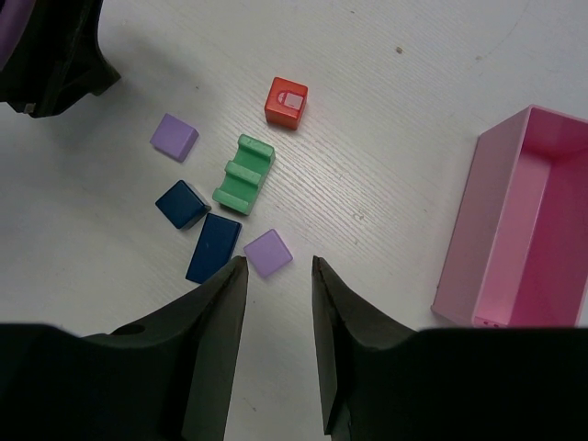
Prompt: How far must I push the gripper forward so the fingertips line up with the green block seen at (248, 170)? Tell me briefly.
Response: Looks like 13.8cm.

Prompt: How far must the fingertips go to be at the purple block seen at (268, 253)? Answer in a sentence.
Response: That's about 14.0cm.

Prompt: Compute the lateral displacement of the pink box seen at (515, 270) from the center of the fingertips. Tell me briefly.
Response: 20.5cm right.

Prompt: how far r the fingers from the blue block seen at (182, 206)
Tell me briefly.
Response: Around 16.7cm to the blue block seen at (182, 206).

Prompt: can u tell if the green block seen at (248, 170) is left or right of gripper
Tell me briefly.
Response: My answer: left.

